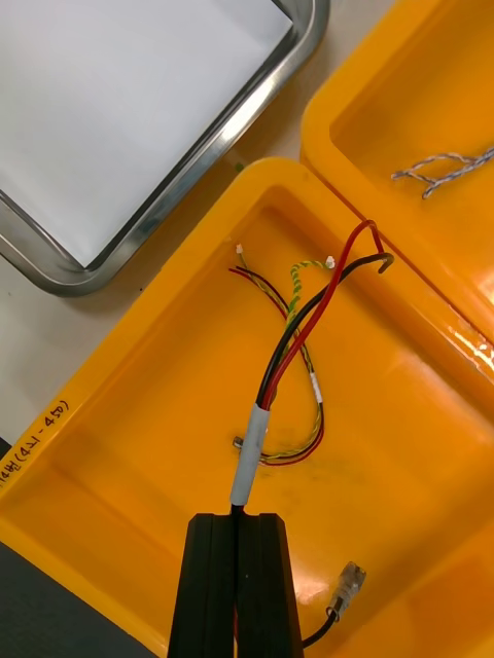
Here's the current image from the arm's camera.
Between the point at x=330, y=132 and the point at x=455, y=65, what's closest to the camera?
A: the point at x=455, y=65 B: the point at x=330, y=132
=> B
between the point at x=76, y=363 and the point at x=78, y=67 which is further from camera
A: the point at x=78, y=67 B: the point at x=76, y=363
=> B
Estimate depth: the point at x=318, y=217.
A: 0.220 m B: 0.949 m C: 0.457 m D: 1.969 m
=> A
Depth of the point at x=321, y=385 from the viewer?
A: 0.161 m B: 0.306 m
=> B
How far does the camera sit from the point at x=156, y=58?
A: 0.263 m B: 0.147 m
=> A
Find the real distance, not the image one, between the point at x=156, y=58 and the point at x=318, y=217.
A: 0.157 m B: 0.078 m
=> A
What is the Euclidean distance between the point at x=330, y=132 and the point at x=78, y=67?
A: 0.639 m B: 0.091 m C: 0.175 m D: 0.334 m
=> C
